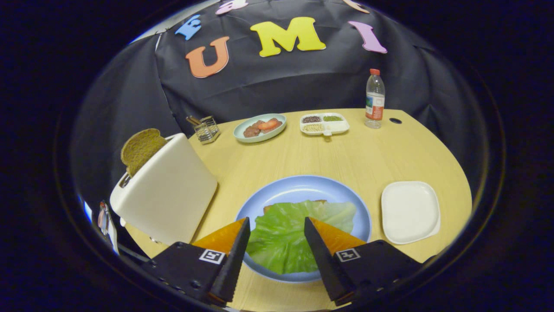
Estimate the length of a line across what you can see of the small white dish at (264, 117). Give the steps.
Physical size ≈ 20.7 cm
Edge pixels: (234, 136), (286, 120)
Size in the image = sqrt((286 - 234)^2 + (136 - 120)^2) = 54 px
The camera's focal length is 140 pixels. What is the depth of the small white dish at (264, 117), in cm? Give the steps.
Distance from the camera = focal length * physical size / size in the image = 140 * 20.7 / 54 = 53.7 cm
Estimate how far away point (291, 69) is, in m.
0.580
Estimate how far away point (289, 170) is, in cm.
30.7
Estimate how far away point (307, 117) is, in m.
0.513
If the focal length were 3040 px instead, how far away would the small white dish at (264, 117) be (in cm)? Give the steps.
Distance from the camera = focal length * physical size / size in the image = 3040 * 20.7 / 54 = 1165.3 cm
